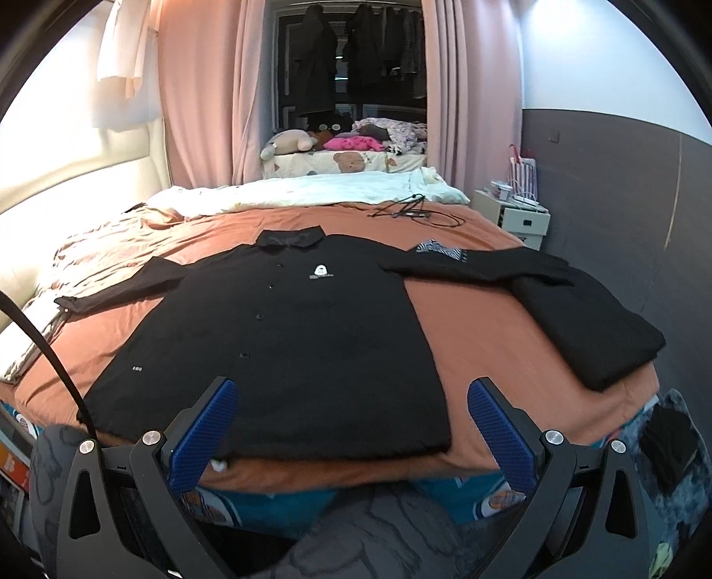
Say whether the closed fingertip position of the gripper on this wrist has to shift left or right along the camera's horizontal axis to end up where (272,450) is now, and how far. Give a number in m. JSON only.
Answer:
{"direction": "left", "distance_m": 0.075}

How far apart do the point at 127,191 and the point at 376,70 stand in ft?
6.274

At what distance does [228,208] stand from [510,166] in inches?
74.36

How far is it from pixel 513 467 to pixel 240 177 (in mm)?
1956

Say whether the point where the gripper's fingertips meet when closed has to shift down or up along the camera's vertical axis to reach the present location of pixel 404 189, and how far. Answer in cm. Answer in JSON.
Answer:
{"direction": "up", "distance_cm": 57.8}

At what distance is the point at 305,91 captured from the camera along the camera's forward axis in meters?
1.631

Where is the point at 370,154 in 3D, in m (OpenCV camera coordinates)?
(0.150, -1.001, 1.719)

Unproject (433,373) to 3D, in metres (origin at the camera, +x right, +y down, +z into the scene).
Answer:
(0.099, 0.088, 0.308)

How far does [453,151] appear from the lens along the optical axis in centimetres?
158.8

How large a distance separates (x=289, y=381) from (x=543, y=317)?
1.371 feet

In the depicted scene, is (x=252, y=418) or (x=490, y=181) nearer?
(x=252, y=418)

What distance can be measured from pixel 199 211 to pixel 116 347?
0.997 m

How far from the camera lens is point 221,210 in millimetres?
1177

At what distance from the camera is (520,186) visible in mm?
1545

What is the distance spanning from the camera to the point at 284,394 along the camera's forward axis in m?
0.290

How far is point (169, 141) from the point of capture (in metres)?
1.417

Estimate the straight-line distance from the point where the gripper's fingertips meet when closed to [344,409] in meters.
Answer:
0.163

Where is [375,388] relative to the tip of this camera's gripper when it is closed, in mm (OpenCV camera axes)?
(28, 63, 167)

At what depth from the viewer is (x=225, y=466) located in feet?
0.751

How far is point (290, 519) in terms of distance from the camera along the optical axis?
0.318 meters

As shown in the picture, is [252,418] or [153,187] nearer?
[252,418]

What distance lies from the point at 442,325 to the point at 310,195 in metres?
1.000

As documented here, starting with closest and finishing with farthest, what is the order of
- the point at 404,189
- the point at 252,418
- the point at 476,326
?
the point at 252,418 < the point at 476,326 < the point at 404,189

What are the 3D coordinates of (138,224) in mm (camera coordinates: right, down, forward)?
(-902, -320, 891)

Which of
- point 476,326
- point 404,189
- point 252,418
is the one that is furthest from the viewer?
point 404,189

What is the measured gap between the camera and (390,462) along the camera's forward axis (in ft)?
0.786

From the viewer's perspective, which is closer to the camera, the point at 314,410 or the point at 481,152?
the point at 314,410
